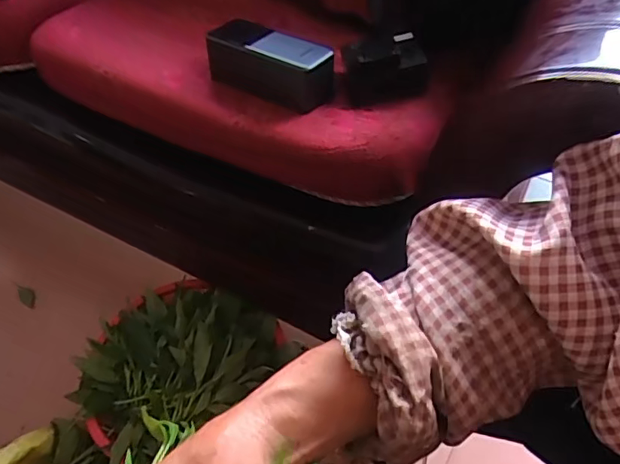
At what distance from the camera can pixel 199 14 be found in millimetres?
656

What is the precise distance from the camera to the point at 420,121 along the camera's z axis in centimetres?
47.6

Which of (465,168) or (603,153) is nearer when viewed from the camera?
(603,153)

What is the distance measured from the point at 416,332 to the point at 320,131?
0.27m

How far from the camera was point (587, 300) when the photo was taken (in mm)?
253

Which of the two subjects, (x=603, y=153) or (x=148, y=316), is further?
(x=148, y=316)

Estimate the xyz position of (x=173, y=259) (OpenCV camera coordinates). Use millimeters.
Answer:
(-191, 38, 711)

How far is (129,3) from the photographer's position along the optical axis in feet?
2.16

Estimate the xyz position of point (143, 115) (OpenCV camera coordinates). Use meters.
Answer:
(-0.177, -0.124, 0.540)

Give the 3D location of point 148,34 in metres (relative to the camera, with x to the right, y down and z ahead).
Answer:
(-0.190, -0.232, 0.599)

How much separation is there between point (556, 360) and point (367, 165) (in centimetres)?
23.9

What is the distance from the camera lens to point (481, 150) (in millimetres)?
323

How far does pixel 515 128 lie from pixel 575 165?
0.04 metres

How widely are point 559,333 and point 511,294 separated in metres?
0.03

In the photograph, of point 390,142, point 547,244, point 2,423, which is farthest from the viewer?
point 2,423

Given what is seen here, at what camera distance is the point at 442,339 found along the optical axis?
262 mm

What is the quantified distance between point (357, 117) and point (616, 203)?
268 millimetres

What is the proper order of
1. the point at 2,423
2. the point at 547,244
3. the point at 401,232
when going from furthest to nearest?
1. the point at 2,423
2. the point at 401,232
3. the point at 547,244

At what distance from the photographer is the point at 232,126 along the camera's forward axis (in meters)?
0.49

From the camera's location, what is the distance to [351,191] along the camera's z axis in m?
0.49

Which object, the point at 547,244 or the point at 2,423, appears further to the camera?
the point at 2,423

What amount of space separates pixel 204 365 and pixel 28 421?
0.83m

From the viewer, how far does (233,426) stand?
246 mm
